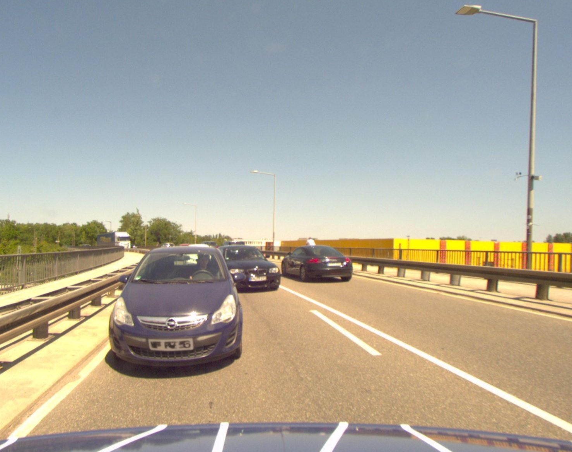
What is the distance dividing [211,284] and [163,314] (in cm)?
175

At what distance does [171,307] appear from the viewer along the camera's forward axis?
13.2 feet

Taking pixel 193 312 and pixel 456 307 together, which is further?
pixel 456 307

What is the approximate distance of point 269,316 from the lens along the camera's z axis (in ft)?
25.3

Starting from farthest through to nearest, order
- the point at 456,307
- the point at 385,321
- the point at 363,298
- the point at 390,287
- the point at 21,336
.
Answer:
1. the point at 390,287
2. the point at 363,298
3. the point at 456,307
4. the point at 385,321
5. the point at 21,336

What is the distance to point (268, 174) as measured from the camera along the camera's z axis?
37155 mm

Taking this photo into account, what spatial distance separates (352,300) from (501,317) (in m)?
3.17

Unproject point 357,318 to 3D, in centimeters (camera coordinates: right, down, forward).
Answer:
(142, 194, 757)

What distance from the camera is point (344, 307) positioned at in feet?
29.2

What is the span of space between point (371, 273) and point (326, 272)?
5.56 m

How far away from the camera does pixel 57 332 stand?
5337 millimetres

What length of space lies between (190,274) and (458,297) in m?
7.24

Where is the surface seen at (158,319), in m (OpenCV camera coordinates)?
(-1.46, 1.06, 3.78)

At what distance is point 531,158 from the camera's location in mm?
12934

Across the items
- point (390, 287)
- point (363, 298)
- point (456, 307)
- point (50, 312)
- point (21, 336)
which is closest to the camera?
point (21, 336)

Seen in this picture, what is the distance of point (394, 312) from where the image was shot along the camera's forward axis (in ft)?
27.5

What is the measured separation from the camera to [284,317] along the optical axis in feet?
25.0

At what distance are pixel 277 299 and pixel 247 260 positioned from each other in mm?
2958

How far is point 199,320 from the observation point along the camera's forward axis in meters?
3.92

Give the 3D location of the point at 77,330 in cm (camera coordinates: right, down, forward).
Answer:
(-371, 185, 564)

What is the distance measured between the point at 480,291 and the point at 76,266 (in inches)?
557

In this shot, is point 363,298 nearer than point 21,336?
No

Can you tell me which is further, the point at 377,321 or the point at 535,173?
the point at 535,173
